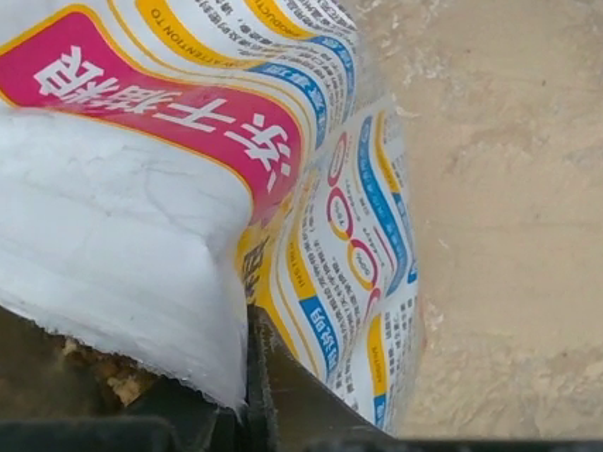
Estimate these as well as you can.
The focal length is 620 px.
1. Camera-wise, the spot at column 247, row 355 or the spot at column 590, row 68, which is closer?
The spot at column 247, row 355
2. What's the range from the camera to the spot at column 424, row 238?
0.43 meters
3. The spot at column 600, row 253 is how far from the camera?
0.45 meters
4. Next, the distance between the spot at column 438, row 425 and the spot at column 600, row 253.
0.17 meters
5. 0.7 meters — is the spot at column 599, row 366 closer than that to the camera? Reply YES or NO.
YES
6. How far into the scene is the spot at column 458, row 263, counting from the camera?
0.43 meters
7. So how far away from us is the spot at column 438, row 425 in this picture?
0.45 meters
